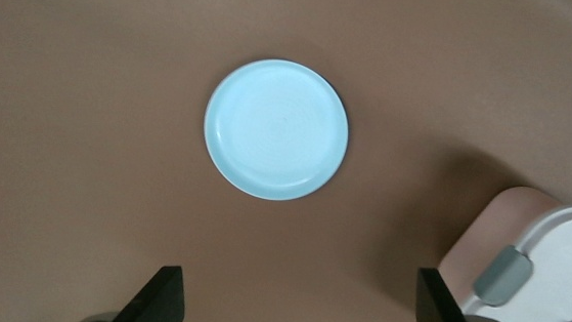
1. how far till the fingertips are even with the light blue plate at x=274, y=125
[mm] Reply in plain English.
The gripper's remaining advance to be level with the light blue plate at x=274, y=125 is 372 mm.
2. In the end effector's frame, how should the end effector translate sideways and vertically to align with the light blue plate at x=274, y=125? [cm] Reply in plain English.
The alignment correction needed for the light blue plate at x=274, y=125 in gripper coordinates is 5.7 cm left and 4.9 cm up.
